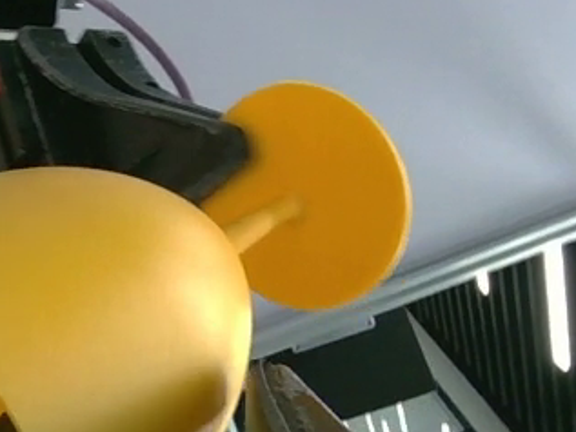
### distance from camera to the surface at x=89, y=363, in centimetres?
11.7 centimeters.

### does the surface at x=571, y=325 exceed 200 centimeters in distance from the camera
Yes.

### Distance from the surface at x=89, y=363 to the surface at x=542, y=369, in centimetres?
405.3 centimeters.

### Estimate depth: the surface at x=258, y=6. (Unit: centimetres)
75.4 centimeters.

